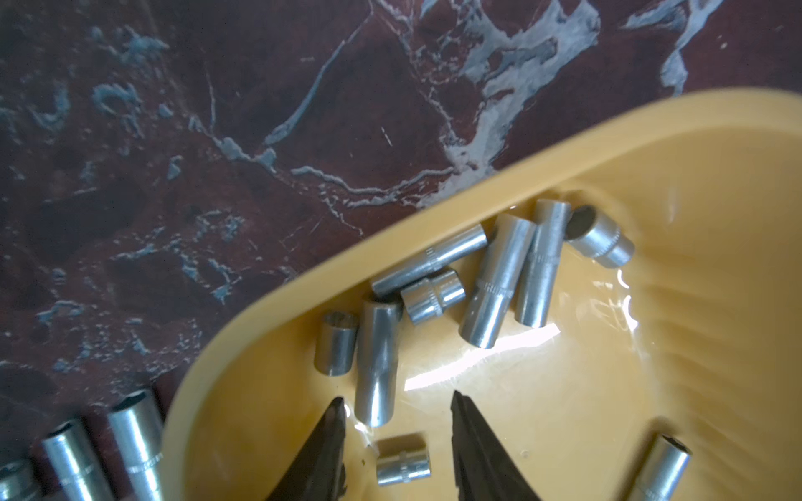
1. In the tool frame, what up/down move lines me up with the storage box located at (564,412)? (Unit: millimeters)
Down by 33 millimeters.
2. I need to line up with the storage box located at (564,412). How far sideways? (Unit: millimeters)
Right by 75 millimeters.
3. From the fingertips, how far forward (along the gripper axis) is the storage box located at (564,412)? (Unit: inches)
0.8 inches.
